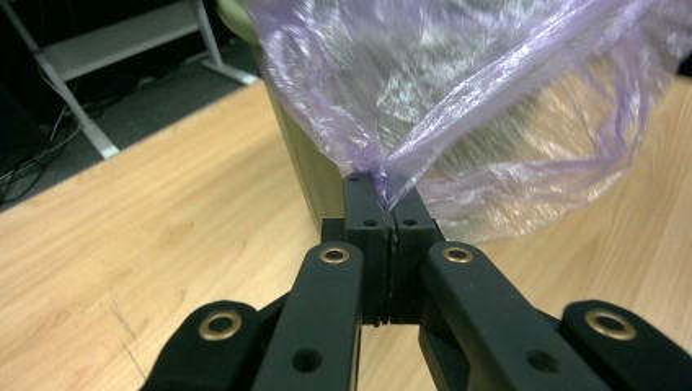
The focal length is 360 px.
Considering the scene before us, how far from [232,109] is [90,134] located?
4.928 feet

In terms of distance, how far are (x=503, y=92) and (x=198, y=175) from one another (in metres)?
0.353

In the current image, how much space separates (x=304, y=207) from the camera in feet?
1.141

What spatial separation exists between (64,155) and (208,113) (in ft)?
4.949

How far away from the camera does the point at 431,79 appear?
0.130 meters

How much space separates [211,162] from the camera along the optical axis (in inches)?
16.20

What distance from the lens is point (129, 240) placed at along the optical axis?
1.099ft

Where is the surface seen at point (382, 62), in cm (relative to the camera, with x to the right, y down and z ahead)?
(1.4, -5.0, 13.4)

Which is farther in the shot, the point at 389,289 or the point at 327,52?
the point at 327,52

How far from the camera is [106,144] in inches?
61.03

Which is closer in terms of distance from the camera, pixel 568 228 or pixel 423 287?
pixel 423 287

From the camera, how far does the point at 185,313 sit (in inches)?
10.93

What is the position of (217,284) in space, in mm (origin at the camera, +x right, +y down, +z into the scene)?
(-107, 74, 294)

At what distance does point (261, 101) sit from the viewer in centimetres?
50.0

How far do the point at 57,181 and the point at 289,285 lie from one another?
161.7 centimetres

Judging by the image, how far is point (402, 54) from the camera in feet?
0.439

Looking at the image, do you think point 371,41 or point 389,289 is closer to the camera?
point 389,289

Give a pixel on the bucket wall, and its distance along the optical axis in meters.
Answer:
(302, 153), 0.241 meters
